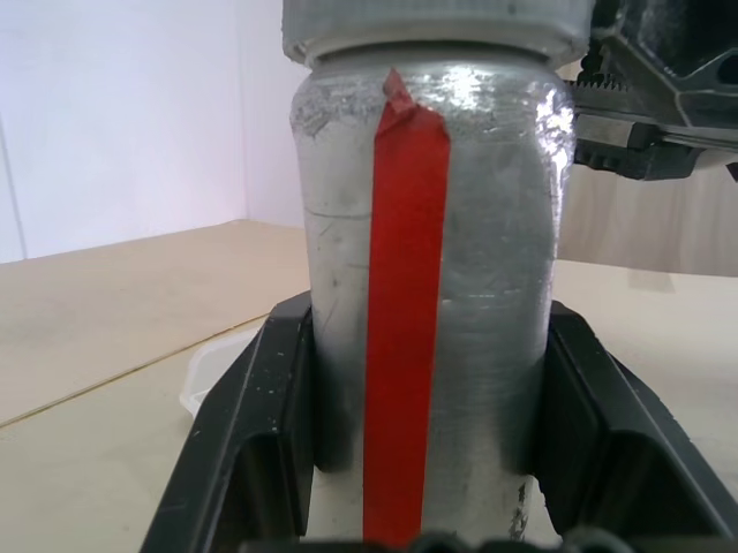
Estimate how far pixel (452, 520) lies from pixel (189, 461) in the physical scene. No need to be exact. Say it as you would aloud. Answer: Forty-one millimetres
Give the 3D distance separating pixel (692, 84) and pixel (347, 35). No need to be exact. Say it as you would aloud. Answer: Fifty-four millimetres
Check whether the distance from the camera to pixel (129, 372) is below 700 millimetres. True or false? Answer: True
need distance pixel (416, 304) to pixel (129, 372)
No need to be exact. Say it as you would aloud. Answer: Three hundred ten millimetres
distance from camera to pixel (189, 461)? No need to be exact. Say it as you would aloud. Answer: Fifty-eight millimetres
